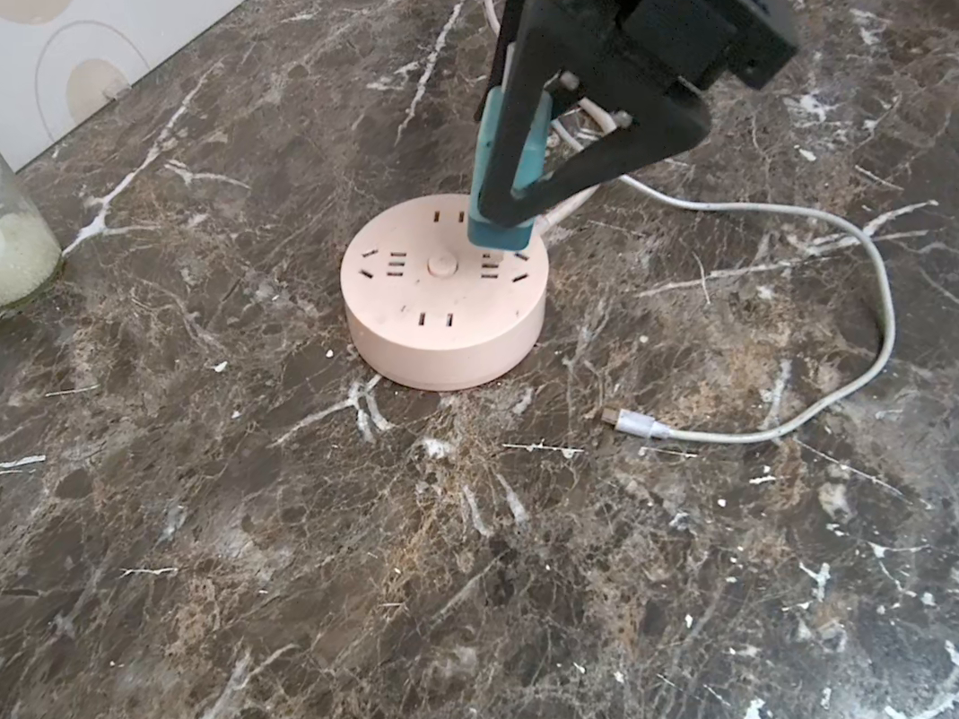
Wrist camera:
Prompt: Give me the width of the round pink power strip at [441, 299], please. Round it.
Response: about 10cm

